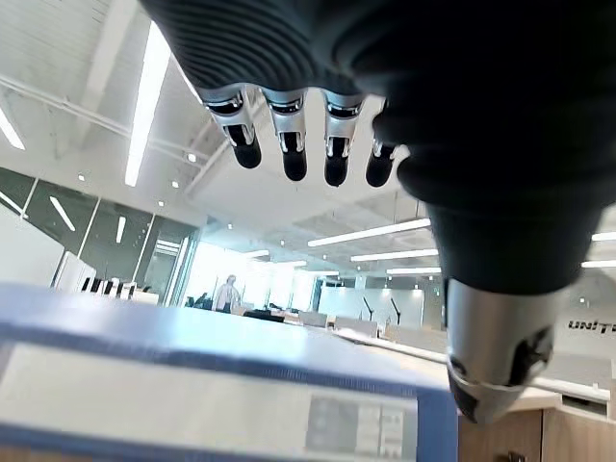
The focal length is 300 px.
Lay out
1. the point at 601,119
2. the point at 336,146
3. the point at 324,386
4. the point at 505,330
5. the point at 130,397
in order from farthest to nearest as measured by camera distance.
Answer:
the point at 336,146
the point at 324,386
the point at 130,397
the point at 505,330
the point at 601,119

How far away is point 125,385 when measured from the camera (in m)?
0.075

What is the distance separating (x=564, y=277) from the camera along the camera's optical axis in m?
0.061

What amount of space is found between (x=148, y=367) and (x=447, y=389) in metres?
0.108

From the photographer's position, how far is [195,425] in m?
0.098

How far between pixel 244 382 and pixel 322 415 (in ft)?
0.097

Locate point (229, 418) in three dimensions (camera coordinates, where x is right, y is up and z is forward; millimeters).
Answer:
(-28, -57, 101)

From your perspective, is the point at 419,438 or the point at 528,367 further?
the point at 419,438

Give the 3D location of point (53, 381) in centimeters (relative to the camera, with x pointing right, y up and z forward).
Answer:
(-6.0, -3.1, 6.9)

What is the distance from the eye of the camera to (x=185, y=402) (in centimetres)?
9.8

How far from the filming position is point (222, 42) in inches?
2.86

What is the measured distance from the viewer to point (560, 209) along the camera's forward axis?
52mm

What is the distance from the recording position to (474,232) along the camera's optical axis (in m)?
0.062

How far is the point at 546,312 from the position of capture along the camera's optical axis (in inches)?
2.56

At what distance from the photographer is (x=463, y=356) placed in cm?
8.0

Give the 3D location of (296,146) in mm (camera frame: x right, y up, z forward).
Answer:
(-10, 58, 175)

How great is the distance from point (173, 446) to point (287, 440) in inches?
1.40

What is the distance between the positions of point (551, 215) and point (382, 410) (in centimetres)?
9.0

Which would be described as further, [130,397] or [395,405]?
[395,405]

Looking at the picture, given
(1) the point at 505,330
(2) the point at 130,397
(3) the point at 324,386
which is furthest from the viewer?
(3) the point at 324,386

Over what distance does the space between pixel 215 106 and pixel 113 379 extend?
3.82 inches

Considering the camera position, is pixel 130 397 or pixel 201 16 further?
pixel 130 397

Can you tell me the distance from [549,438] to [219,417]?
0.606 m
